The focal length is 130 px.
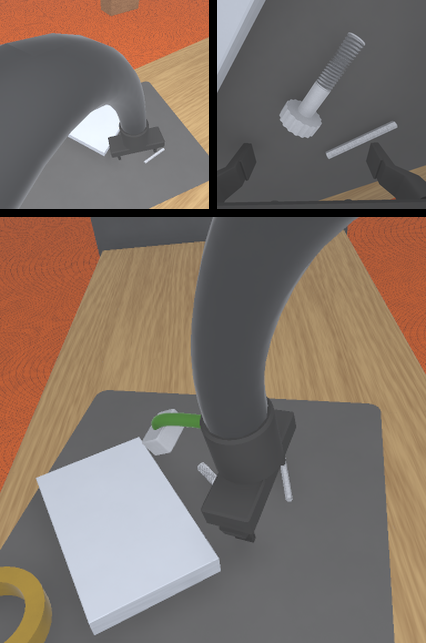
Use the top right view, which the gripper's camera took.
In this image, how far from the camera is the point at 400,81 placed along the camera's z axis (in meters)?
0.12

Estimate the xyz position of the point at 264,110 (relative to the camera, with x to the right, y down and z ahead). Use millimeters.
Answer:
(-44, 5, 99)

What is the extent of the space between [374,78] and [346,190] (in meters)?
0.18

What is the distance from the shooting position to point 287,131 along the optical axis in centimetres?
11.5

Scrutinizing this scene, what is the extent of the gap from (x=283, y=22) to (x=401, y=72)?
98 mm

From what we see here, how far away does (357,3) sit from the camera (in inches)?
2.97

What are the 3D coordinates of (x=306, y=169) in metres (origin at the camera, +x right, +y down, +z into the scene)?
(-0.017, 0.075, 0.153)

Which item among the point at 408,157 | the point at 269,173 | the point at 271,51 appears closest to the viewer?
the point at 271,51

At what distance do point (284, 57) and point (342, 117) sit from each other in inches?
2.86

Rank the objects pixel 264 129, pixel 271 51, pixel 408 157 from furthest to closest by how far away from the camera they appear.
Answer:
pixel 408 157 → pixel 264 129 → pixel 271 51

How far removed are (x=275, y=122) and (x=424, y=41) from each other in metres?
0.13

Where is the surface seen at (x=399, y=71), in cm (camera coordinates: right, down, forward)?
(6.4, -2.7, 10.9)

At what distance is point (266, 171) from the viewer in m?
0.14

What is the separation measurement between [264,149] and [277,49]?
9.1 cm

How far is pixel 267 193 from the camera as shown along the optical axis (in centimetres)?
16.2

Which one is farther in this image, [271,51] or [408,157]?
[408,157]

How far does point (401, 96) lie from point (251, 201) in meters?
0.21

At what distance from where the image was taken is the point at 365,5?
0.08 meters

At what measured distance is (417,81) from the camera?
119 millimetres

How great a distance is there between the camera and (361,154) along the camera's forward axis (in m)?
0.16

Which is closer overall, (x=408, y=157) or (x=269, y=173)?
(x=269, y=173)

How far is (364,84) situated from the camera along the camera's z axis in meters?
0.11

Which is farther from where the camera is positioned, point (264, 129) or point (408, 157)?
point (408, 157)
